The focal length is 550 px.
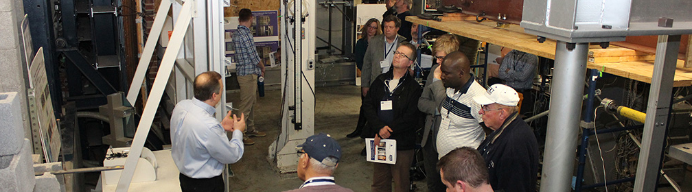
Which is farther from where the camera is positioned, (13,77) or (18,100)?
(13,77)

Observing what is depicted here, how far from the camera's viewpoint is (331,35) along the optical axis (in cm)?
1124

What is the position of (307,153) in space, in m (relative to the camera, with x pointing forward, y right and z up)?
(2.79, -0.19, -0.29)

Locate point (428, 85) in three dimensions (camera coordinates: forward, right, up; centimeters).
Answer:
(459, 68, 9)

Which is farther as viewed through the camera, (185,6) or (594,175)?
(594,175)

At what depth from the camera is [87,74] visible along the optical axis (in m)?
5.78

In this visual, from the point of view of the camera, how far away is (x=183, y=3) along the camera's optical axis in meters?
3.81

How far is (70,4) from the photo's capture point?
568cm

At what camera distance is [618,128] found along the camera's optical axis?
13.3 ft

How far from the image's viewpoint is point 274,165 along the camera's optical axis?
6.21 metres

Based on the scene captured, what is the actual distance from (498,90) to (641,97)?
92.6 inches

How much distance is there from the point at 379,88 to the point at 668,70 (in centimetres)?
283

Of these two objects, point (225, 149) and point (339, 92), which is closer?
point (225, 149)

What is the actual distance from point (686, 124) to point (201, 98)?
194 inches

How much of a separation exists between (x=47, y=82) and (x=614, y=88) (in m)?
5.03

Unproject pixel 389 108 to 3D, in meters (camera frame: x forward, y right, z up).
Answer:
(4.67, 0.37, -0.11)

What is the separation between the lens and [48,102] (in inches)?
183

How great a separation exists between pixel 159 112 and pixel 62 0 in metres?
1.89

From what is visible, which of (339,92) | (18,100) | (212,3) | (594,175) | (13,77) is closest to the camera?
(18,100)

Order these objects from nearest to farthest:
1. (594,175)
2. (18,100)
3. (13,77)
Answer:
(18,100)
(13,77)
(594,175)

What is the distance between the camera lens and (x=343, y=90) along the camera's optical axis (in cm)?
1036

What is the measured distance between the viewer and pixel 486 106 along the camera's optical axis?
340 centimetres

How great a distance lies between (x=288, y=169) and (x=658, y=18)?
4919 millimetres
